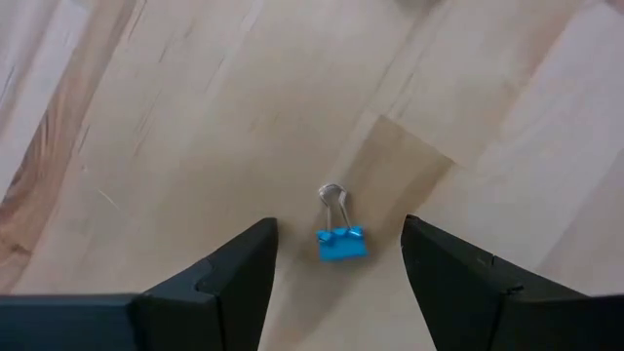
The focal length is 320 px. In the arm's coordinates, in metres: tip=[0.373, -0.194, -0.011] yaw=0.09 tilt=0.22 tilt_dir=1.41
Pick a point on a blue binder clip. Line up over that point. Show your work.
Blue binder clip: at (340, 237)
Spot straight below the gripper: (343, 233)
Offset right in the picture ≈ -0.001 m
Offset up in the picture ≈ 0.000 m
Picture right, in the arm's axes = (cos(yaw), sin(yaw)) = (cos(0.09), sin(0.09)) = (0.996, 0.090)
Picture up, in the arm's axes = (-sin(yaw), cos(yaw)) = (-0.090, 0.996)
Move = offset right × picture right + offset up × picture up = -0.001 × (0.996, 0.090) + 0.000 × (-0.090, 0.996) = (-0.001, 0.000) m
Goal = tip + move = (0.373, -0.194) + (-0.001, 0.000) = (0.372, -0.194) m
Distance to move = √((-0.001)² + 0.000²) = 0.001 m
Lined up before the move (within 0.02 m)? 0.001 < 0.02, so yes
